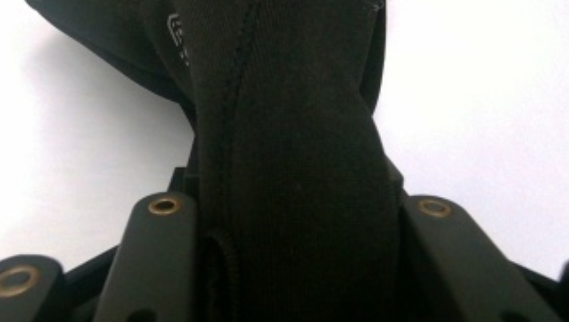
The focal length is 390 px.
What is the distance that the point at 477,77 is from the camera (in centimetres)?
16.8

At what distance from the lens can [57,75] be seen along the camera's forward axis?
140 millimetres

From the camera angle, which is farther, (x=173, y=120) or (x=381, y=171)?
(x=173, y=120)

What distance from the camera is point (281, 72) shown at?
76 mm

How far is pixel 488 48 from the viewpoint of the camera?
173 millimetres

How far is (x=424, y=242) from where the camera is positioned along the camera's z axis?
0.07m

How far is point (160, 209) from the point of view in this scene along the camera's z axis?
0.08 m

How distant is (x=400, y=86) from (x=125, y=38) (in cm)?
10.8

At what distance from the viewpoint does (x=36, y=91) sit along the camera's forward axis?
0.453ft

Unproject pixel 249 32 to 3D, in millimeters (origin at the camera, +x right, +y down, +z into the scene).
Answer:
(-7, -26, 76)

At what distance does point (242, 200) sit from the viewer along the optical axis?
0.07m

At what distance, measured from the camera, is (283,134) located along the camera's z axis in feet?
0.24

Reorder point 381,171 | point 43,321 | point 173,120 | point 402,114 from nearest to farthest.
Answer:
point 43,321, point 381,171, point 173,120, point 402,114

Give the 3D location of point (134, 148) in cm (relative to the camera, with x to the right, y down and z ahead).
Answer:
(-5.5, -0.5, 13.6)

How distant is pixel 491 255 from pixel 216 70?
0.06 metres

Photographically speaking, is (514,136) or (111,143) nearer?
(111,143)

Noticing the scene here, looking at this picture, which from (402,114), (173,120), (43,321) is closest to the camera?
(43,321)

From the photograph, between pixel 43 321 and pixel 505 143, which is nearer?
pixel 43 321

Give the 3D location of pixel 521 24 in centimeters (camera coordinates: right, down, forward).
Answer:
(10.5, -6.1, 18.0)

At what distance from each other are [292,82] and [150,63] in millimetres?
73

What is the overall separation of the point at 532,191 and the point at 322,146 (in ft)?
0.40

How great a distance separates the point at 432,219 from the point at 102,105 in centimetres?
11.8
